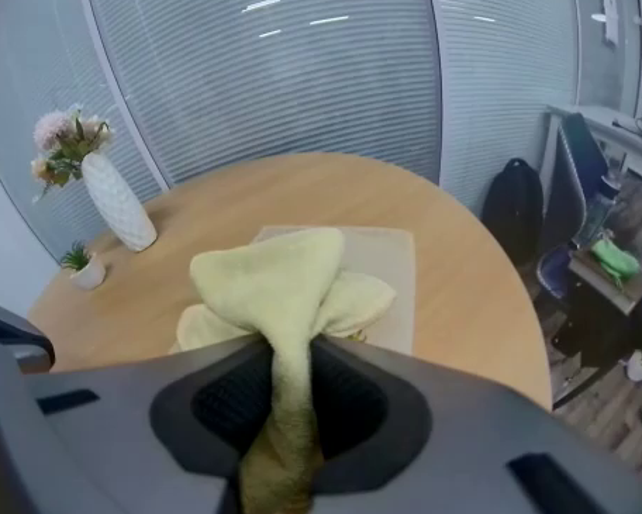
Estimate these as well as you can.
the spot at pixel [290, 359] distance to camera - 3.8 inches
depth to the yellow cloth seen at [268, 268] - 4.6 inches
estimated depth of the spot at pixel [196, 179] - 23.4 inches
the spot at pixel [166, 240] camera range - 13.5 inches
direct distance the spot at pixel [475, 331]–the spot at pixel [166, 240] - 18.3 inches
